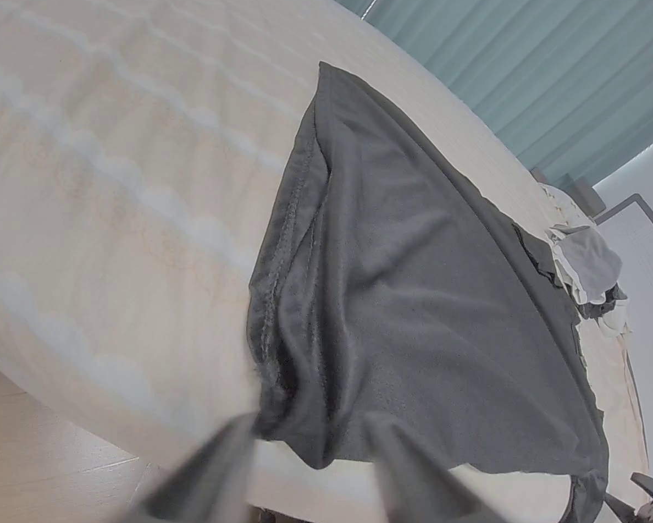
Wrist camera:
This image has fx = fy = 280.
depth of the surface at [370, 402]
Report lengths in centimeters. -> 12.9 cm
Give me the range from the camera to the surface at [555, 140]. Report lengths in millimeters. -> 1382 mm
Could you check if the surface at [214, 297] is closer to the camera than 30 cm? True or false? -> true
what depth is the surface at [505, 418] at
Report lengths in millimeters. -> 181 mm
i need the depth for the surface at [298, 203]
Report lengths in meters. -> 0.168 m
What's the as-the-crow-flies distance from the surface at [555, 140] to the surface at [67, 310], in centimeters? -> 210.2 cm
